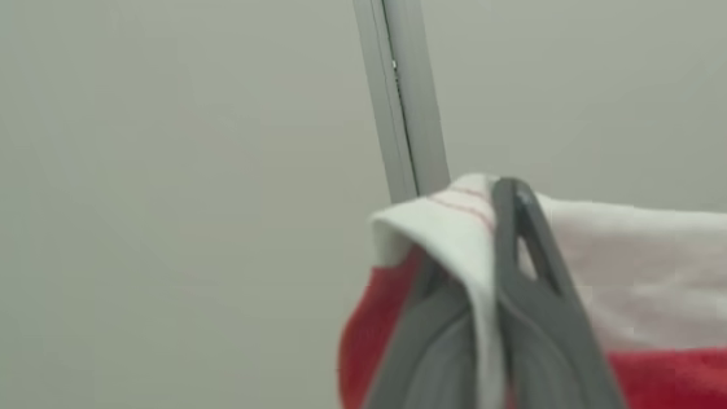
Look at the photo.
From the spot at (x=132, y=39), how far is the spot at (x=40, y=9), in centimetres? A rough figure will do.
7 cm
Of the two, the spot at (x=581, y=132) and the spot at (x=40, y=9), which one is farther back?
the spot at (x=581, y=132)
What is the distance between the camera and the spot at (x=132, y=39), in centimetres? A rough figure will do.
62 cm
Find the real distance, not the image one, between the spot at (x=302, y=62) and the spot at (x=581, y=132). Report lengths in centimetres. A rough figure will do.
33 cm
Find the depth of the spot at (x=300, y=359). Report lengths in centimetres. A rough figure will do.
68 cm
please estimate depth for the spot at (x=302, y=62)
Report lengths in centimetres. A rough figure will do.
65 cm
